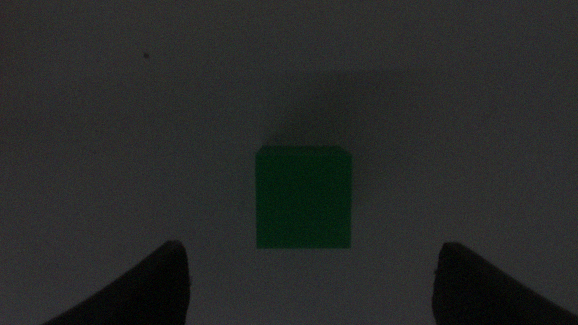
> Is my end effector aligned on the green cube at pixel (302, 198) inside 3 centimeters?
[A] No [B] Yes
[B]
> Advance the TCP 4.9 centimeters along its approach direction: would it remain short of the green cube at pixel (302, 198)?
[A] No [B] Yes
[B]
